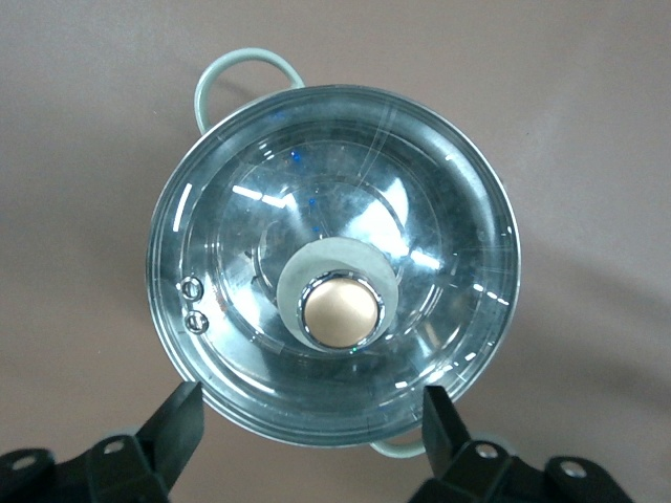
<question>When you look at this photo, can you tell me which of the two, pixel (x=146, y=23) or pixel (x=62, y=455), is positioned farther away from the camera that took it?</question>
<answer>pixel (x=62, y=455)</answer>
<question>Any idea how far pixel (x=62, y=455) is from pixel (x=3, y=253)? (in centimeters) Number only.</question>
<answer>21.5</answer>
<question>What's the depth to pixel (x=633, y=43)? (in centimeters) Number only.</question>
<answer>37.4</answer>
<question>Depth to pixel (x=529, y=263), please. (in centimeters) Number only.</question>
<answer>40.9</answer>
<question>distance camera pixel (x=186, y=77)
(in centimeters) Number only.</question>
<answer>35.4</answer>
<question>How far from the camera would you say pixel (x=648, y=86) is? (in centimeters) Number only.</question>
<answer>38.2</answer>
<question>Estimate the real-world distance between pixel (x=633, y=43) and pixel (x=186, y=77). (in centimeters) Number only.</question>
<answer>40.9</answer>
